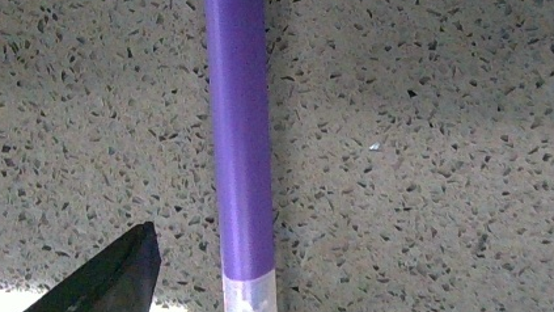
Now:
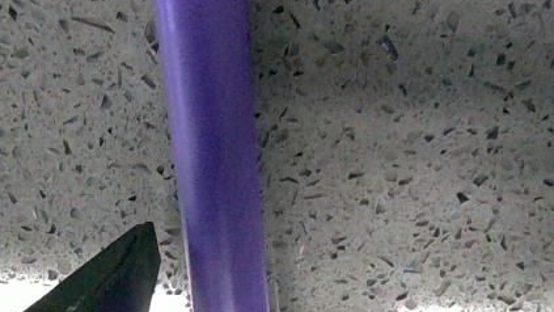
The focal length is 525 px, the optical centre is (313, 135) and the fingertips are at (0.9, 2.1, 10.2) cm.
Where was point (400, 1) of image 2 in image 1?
out of view
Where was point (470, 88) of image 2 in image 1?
[416, 13]
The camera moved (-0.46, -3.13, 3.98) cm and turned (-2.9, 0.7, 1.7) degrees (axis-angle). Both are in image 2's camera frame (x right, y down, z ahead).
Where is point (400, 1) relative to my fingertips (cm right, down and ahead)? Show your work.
In image 1: out of view, so can't triangulate
Depth by eye ≈ 9.4 cm
Right of the camera = (x − centre x) × depth ÷ focal length = (400 − 313) × 9.4 ÷ 525 = 1.6 cm
Down from the camera = (y − centre y) × depth ÷ focal length = (1 − 135) × 9.4 ÷ 525 = -2.4 cm
Offset = (right, down, depth) − fingertips = (1.6, -2.4, 9.4) − (0.9, 2.1, 10.2) = (0.7, -4.5, -0.8) cm
If I closed now, would that point be between the fingertips? no
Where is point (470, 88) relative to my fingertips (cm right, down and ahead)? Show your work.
In image 1: (416, 13)
Lens distortion: small
Without the rotation = (416, 13) rotated by (2.9, -0.7, -1.7) degrees = (407, -18)
Shift in y = -18 − 88 = -106 px
Pixels from centre = -18 − 135 = -153 px
Depth = (focal length × move down − pixels from centre × move ahead) ÷ shift = (525 × (-3.13) − (-153) × 3.98) ÷ (-106) = (-1643.25 − (-608.94)) ÷ (-106) = -1034.31 ÷ (-106) = 9.8 cm
Right of the camera = (x − centre x) × depth ÷ focal length = (470 − 313) × 9.8 ÷ 525 = 2.9 cm
Down from the camera = (y − centre y) × depth ÷ focal length = (88 − 135) × 9.8 ÷ 525 = -0.9 cm
Offset = (right, down, depth) − fingertips = (2.9, -0.9, 9.8) − (0.9, 2.1, 10.2) = (2.0, -3.0, -0.4) cm
If I closed now, would that point be between the fingertips? no
